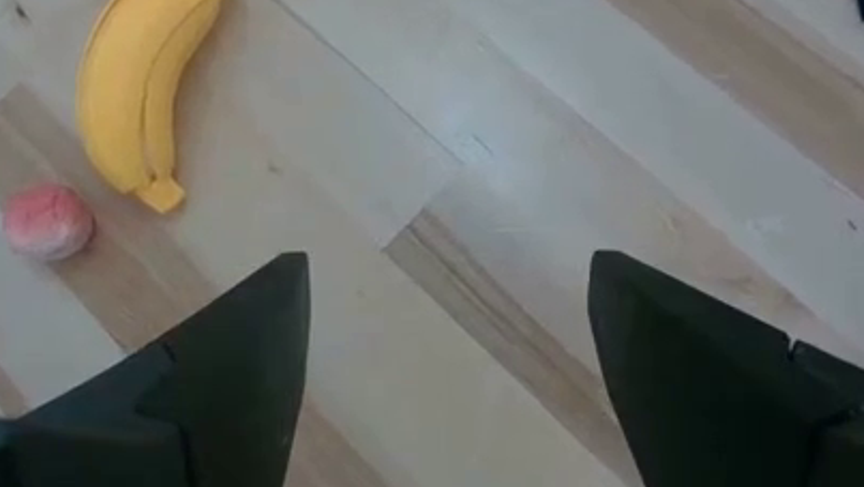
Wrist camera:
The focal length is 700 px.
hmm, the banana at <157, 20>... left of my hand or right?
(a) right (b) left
b
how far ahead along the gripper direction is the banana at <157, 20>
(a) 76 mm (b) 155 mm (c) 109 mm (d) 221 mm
b
